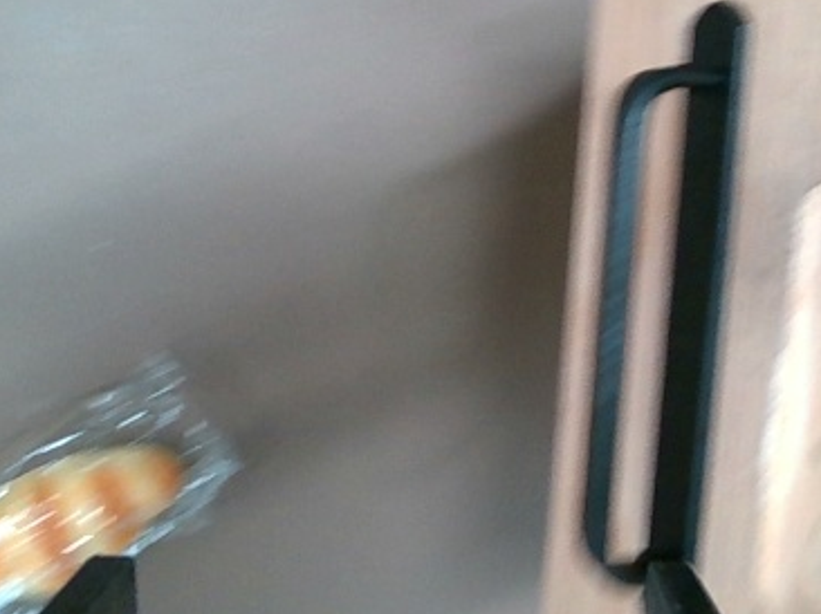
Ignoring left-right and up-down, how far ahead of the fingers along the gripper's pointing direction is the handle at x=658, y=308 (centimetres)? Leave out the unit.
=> 9.5
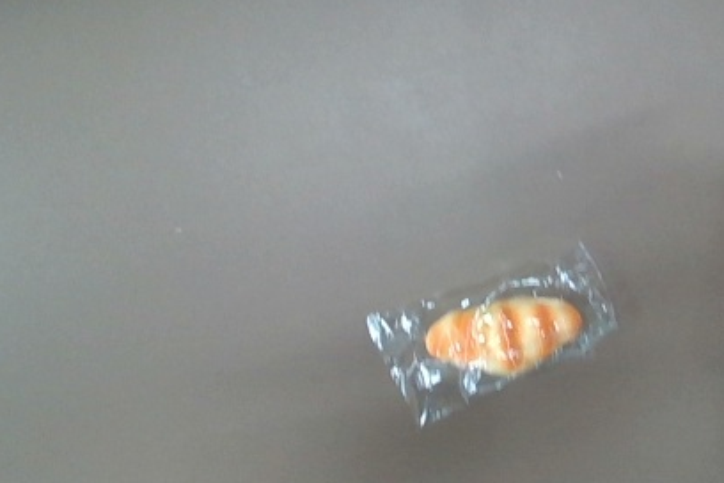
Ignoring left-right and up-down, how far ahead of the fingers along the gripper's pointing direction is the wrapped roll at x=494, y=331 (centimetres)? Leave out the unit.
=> 37.9
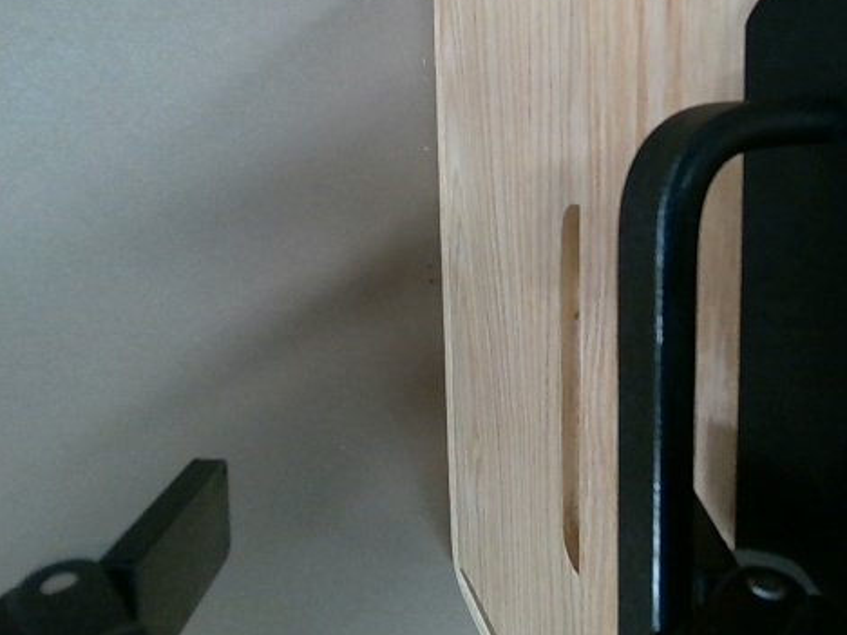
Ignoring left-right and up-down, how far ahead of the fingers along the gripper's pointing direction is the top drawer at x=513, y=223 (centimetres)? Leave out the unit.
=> 10.1
